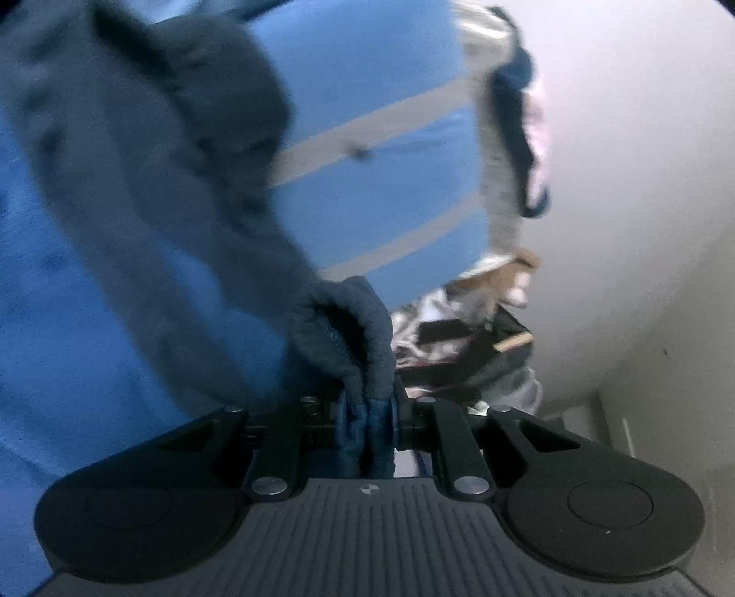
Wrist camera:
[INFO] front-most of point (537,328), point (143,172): point (143,172)
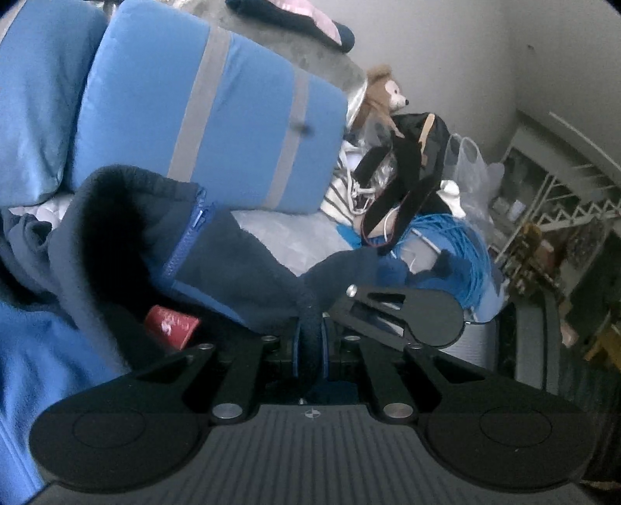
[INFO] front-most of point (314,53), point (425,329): point (425,329)
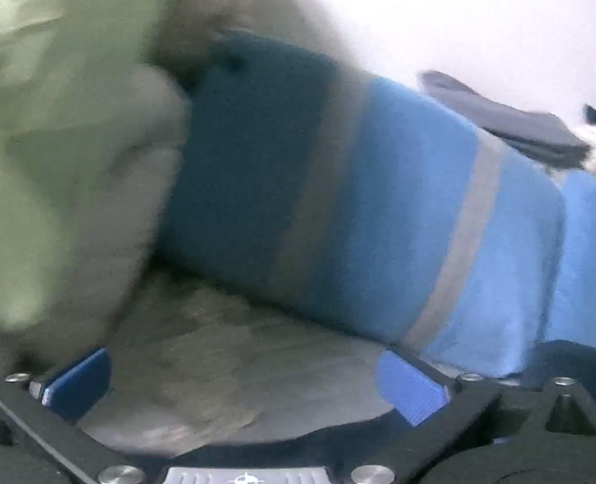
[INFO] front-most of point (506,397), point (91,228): point (506,397)
